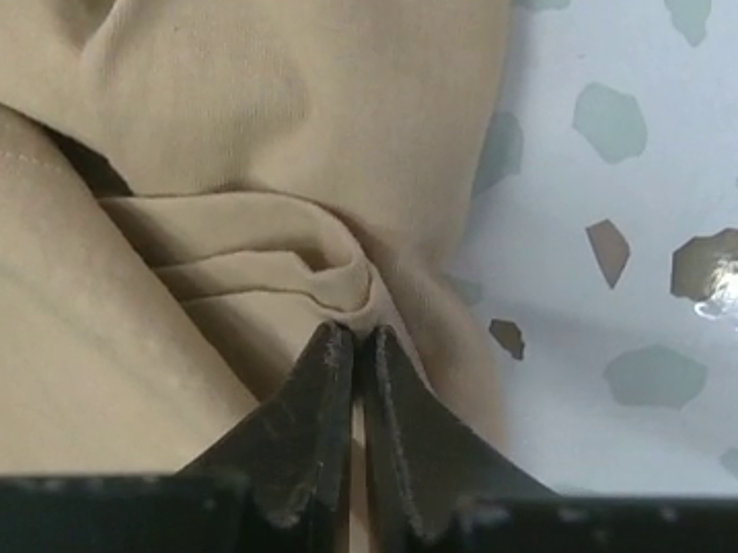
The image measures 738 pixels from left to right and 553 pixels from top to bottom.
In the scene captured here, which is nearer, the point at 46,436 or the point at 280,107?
the point at 280,107

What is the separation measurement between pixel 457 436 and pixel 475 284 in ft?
0.26

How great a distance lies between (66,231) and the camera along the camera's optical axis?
6.39 inches

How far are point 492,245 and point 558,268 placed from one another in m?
0.01

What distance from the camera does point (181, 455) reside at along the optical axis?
184 mm

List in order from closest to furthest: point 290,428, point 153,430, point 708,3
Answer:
point 290,428
point 708,3
point 153,430

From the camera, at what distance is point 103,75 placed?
0.15m

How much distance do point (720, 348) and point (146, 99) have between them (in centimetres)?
12.1

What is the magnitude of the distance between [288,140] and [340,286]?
0.03m

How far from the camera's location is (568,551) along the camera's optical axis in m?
0.03

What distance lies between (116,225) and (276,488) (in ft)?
0.36

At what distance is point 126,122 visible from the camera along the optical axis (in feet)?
0.51

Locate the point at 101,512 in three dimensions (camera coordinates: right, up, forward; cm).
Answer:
(-1.1, -1.0, 3.4)

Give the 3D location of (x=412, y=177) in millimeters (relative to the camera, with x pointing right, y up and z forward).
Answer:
(8, 19, 154)

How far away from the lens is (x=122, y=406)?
0.19 meters

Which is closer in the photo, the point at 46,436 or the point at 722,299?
the point at 722,299

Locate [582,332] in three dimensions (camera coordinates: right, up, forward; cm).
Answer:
(4.4, -1.1, 16.7)

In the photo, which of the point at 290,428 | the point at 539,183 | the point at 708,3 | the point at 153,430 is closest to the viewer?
the point at 290,428

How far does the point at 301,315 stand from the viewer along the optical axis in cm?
16.3

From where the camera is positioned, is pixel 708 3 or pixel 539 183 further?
pixel 539 183

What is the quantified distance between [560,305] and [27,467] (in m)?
0.14

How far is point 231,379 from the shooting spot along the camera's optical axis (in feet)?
0.56

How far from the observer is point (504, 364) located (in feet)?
0.57
